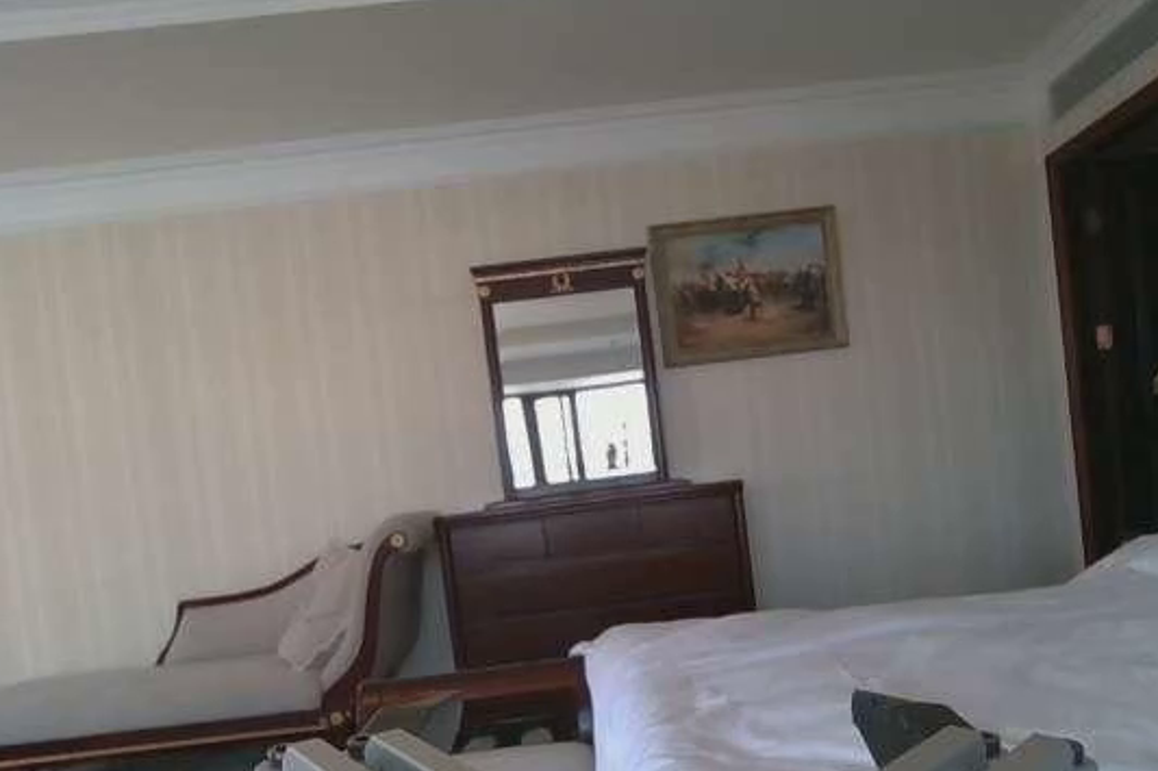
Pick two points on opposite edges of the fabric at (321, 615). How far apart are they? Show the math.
Actual span ≈ 47.7 cm
Edge pixels: (296, 670), (353, 550)
Apparent span = sqrt((353 - 296)^2 + (670 - 550)^2) = 133 px
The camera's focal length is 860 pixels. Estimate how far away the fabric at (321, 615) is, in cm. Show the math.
Distance from the camera = focal length * actual span / apparent span = 860 * 47.7 / 133 = 308.4 cm
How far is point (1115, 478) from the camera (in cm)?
366.9
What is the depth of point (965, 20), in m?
3.237
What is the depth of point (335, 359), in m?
3.622
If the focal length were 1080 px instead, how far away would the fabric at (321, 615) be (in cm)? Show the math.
Distance from the camera = focal length * actual span / apparent span = 1080 * 47.7 / 133 = 387.3 cm
